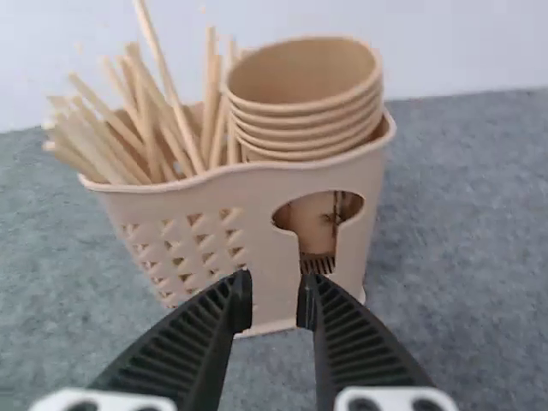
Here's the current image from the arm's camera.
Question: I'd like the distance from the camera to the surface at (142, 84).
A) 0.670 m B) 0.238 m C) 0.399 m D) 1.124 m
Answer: B) 0.238 m

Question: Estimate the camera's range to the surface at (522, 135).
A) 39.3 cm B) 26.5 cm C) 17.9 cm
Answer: A) 39.3 cm

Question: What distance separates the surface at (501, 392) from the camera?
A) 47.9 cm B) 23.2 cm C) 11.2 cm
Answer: B) 23.2 cm

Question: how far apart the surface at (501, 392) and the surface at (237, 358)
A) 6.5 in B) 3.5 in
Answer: A) 6.5 in

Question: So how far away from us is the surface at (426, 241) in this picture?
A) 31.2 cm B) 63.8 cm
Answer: A) 31.2 cm

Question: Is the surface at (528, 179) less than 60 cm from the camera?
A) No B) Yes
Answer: B) Yes

